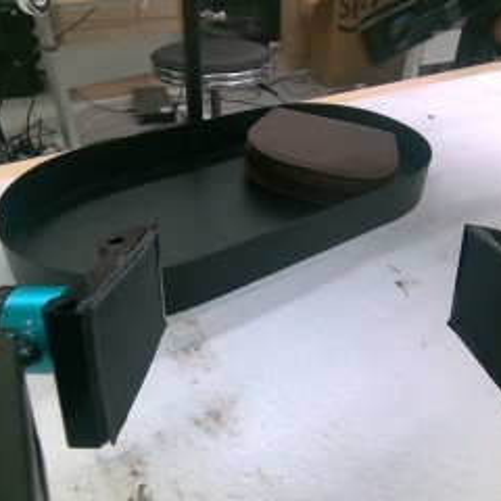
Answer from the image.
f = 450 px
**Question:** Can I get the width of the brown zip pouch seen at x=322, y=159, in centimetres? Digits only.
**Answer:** 10.5

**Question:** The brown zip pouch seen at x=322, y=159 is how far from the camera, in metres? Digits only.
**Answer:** 0.312

